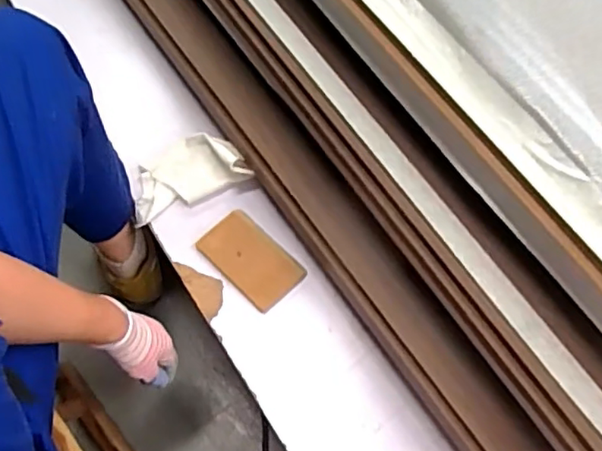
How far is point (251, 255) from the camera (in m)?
0.77
